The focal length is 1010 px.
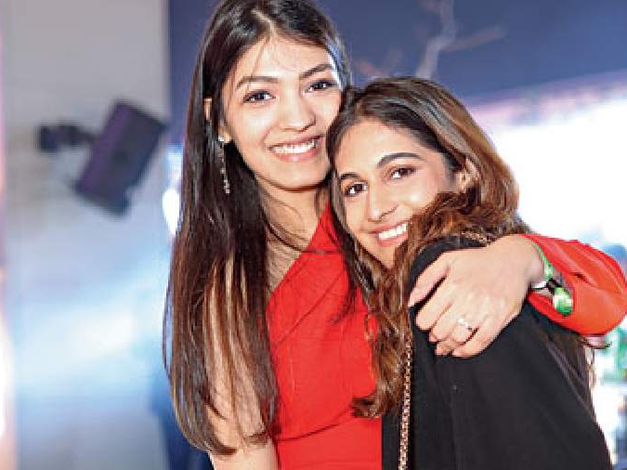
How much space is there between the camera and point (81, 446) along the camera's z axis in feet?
16.8

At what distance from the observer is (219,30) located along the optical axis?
1993 mm

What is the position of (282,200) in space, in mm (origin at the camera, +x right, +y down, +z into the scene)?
(-64, -72, 2110)

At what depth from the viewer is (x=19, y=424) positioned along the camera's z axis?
4795 millimetres

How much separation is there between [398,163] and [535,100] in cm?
448

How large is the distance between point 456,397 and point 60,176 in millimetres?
4000

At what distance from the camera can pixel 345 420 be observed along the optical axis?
1.89m

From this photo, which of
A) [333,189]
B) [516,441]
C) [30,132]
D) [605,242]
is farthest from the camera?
[605,242]

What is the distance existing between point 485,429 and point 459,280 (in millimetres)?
194

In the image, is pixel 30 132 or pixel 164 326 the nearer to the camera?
pixel 164 326

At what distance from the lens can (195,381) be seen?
6.27 ft

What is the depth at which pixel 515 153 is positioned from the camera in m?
5.98

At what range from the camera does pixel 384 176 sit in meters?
1.69

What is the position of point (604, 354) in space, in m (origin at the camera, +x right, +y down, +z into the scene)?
(1.42, 0.58, 4.93)

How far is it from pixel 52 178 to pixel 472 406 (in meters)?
4.00

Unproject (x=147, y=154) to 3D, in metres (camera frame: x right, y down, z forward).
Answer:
(-0.85, -0.41, 5.24)

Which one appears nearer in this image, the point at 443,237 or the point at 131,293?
the point at 443,237

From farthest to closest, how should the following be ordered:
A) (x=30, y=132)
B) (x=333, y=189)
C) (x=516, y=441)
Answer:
(x=30, y=132) → (x=333, y=189) → (x=516, y=441)

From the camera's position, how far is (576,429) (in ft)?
3.91

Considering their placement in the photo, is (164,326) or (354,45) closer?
(164,326)

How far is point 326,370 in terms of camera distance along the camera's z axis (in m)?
1.89

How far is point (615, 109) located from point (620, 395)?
1775 mm

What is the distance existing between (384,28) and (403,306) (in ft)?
14.6
